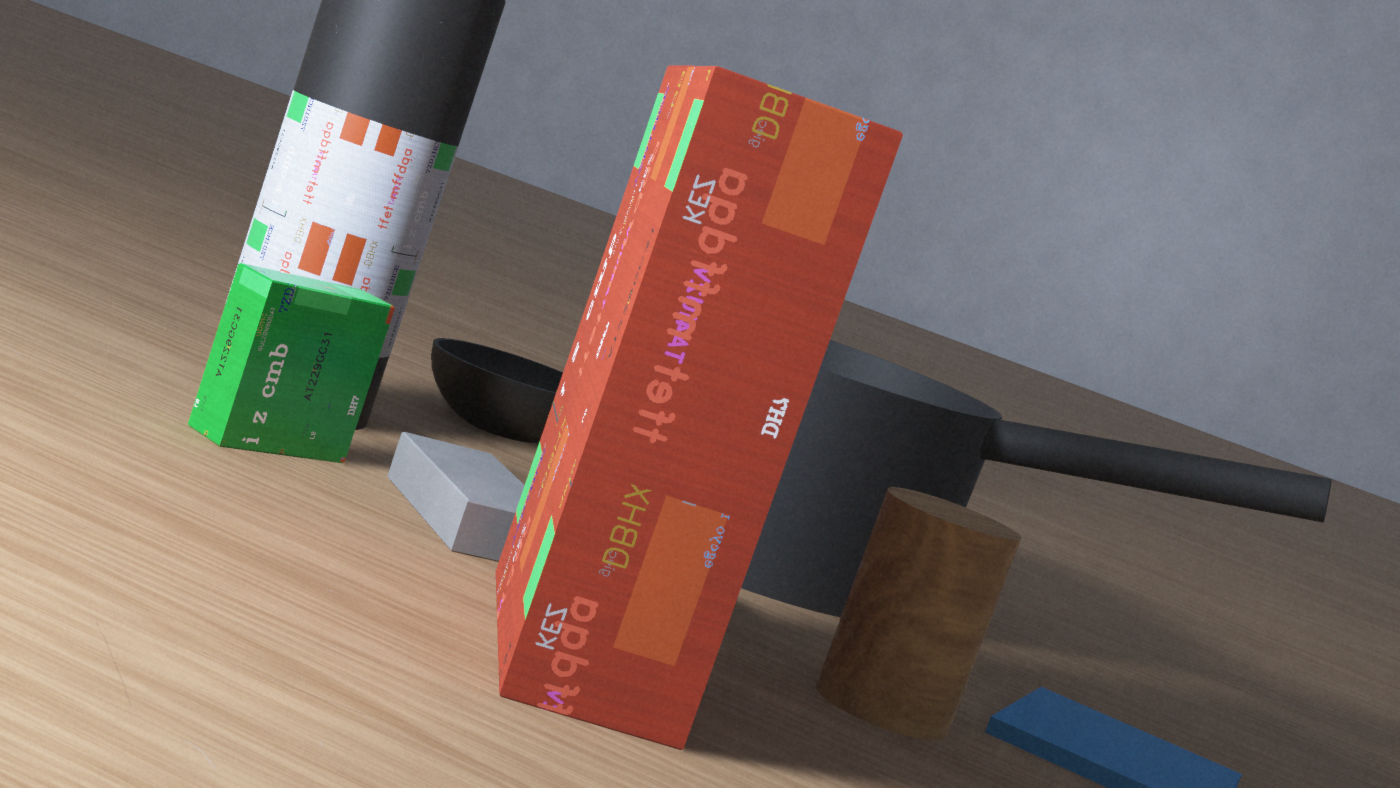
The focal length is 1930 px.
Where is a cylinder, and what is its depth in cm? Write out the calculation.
Location: (917, 614)
Edge pixels: (876, 725), (957, 504)
Apparent size = sqrt((957 - 876)**2 + (725 - 504)**2) = 235 px
Actual size ~ 9.7 cm
Depth = focal length * actual size / apparent size = 1930 * 9.7 / 235 = 79.7 cm
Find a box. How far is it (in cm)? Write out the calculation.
Location: (290, 365)
Edge pixels: (264, 452), (318, 280)
Apparent size = sqrt((318 - 264)**2 + (452 - 280)**2) = 180 px
Actual size ~ 8.2 cm
Depth = focal length * actual size / apparent size = 1930 * 8.2 / 180 = 87.9 cm
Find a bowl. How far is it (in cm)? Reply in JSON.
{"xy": [493, 392], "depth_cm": 108.8}
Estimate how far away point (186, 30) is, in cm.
418.0
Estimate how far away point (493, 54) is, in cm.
396.6
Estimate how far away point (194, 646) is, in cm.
60.0
